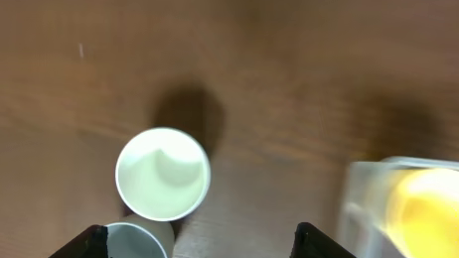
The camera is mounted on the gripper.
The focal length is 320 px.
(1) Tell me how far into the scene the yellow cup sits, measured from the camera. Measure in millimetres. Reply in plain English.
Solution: 240 millimetres.
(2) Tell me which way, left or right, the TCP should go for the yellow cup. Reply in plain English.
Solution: Pretty sure it's right.
